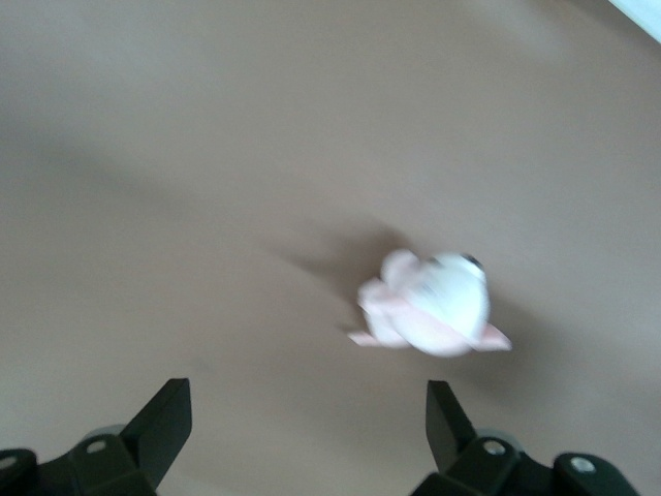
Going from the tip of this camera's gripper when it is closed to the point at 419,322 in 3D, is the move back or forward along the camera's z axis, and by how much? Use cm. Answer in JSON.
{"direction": "forward", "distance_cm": 24.2}

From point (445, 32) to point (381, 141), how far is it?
151 mm

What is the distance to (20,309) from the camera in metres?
0.499

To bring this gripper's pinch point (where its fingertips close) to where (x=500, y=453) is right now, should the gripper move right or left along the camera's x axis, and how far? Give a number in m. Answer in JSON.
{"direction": "right", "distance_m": 0.053}

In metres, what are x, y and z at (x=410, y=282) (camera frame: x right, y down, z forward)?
(0.081, 0.032, 0.422)

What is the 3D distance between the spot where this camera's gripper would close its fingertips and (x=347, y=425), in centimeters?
48.1

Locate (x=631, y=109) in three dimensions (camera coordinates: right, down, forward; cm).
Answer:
(40.7, -19.6, 54.2)

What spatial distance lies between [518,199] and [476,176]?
7.3 centimetres

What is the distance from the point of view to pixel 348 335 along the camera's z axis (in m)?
0.566

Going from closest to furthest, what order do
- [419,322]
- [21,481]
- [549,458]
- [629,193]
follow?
[21,481] → [419,322] → [629,193] → [549,458]

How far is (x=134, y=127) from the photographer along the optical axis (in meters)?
0.467

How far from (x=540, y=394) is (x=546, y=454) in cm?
11.9

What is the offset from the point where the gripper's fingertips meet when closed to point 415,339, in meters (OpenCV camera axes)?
(0.097, 0.029, 0.258)

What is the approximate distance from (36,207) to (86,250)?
0.239 feet

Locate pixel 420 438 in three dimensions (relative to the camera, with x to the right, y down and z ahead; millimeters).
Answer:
(137, 292, 625)

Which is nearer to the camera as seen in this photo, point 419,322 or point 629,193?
point 419,322

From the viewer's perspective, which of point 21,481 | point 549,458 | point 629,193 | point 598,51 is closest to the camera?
point 21,481

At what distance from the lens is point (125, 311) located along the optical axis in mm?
517

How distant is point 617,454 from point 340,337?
0.547 m

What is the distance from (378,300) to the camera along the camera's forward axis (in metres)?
0.433

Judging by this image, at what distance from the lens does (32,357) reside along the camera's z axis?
0.515 m

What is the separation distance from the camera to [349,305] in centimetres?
55.6

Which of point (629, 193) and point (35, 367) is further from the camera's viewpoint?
point (629, 193)

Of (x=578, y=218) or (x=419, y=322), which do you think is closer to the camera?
(x=419, y=322)

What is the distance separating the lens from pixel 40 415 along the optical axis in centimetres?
53.5

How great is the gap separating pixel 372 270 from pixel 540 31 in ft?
1.220

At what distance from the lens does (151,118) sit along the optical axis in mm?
467
